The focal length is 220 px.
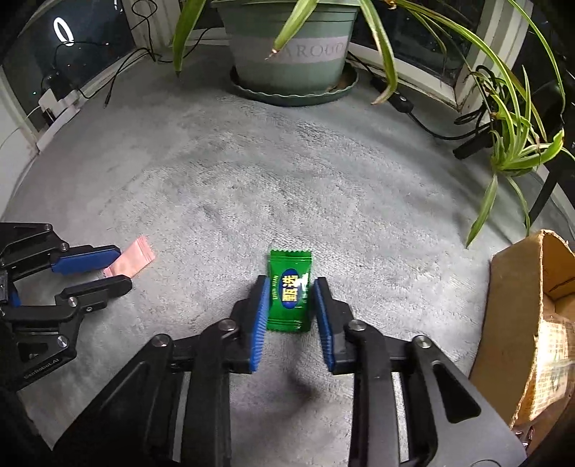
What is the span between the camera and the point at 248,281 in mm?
129

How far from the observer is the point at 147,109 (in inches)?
8.63

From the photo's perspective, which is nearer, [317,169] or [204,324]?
[204,324]

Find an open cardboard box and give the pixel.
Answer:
[532,323]

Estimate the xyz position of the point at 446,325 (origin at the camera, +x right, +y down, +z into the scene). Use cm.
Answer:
(10.7, 6.6, 11.0)

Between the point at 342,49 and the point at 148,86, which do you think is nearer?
the point at 342,49

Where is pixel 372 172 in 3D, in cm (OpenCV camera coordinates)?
(6.6, -4.3, 16.2)

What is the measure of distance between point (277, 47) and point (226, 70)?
0.22 metres

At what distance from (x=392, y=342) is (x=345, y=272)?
2.45 inches

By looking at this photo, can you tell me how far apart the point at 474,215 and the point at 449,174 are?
45 millimetres

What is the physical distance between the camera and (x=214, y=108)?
0.20 meters

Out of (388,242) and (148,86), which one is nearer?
(388,242)

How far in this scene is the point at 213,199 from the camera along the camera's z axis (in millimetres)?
154

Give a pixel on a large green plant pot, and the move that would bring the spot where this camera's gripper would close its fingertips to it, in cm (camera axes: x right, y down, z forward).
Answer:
(291, 54), offset (0.1, -18.8, 2.1)

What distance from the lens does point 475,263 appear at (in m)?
0.13

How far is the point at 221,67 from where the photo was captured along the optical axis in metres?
0.26

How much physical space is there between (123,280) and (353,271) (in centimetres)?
15.2

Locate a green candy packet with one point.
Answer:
(290, 291)

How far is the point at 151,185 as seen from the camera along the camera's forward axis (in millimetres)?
162

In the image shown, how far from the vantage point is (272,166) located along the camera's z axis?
0.542 ft
